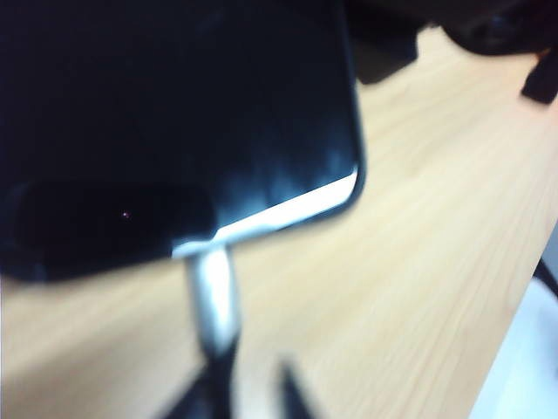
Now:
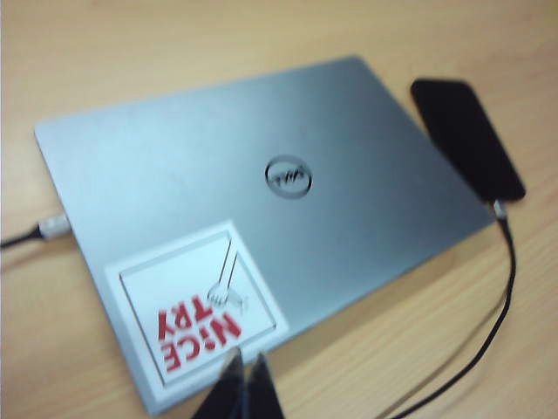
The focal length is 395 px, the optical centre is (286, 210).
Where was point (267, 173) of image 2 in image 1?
out of view
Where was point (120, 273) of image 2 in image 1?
out of view
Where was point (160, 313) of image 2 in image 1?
out of view
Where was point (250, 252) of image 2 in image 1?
out of view
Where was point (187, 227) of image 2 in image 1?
out of view
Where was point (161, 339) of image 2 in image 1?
out of view
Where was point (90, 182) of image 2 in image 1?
out of view
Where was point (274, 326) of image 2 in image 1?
out of view
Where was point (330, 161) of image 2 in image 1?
out of view
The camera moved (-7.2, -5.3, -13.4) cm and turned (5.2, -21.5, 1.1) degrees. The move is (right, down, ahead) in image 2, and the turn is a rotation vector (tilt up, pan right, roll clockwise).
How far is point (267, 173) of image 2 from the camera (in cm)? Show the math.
Match in image 1: out of view, so can't triangulate
Estimated depth ≈ 32.5 cm
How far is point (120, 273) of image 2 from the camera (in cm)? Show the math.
Match in image 1: out of view, so can't triangulate
Estimated depth ≈ 25.6 cm
